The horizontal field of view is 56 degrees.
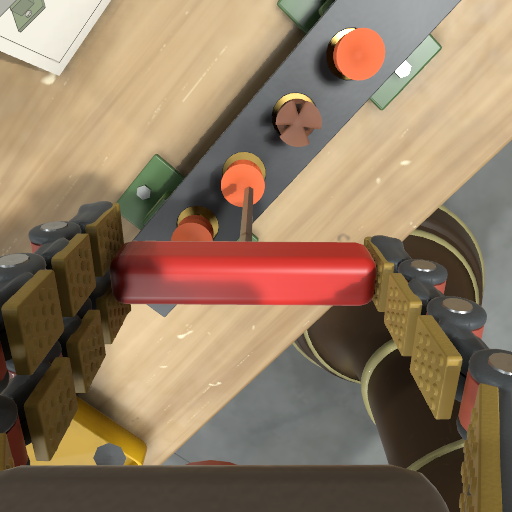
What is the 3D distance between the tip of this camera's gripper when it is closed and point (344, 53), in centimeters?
16.6

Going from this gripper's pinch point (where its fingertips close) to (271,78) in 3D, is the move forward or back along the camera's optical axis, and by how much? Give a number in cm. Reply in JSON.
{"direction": "forward", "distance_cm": 13.4}

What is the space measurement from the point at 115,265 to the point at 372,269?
0.084 m

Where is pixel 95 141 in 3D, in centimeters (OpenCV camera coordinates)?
(-12.7, -9.0, 38.0)

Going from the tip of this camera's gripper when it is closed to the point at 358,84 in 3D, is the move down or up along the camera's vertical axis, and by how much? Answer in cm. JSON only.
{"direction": "up", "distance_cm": 11.5}

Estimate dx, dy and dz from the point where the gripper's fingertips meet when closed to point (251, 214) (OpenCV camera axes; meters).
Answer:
(0.002, -0.026, 0.056)

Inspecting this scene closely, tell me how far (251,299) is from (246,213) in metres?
0.071

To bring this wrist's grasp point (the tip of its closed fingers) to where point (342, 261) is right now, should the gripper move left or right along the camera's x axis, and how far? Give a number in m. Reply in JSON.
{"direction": "right", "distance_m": 0.033}

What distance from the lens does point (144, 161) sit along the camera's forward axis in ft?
1.267

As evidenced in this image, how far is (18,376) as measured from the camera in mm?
124

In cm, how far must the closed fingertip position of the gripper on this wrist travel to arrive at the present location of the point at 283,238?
24.5

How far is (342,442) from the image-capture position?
161.4 cm

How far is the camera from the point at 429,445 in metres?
0.659

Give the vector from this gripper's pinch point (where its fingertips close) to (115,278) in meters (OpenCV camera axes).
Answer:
(-0.042, 0.001, -0.010)

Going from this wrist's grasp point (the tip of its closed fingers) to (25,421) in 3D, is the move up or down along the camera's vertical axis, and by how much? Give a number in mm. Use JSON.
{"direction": "down", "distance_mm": 35}

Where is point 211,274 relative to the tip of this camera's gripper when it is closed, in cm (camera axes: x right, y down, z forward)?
(-1.0, -0.1, -1.1)

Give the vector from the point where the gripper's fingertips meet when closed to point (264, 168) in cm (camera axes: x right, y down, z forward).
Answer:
(1.0, -6.7, 16.0)

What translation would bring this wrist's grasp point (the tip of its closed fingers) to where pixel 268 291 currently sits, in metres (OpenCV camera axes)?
(0.009, 0.005, -0.009)

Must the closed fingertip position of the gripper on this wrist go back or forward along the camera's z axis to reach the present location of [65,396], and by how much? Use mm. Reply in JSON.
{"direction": "back", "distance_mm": 42}

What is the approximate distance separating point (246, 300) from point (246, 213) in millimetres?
70
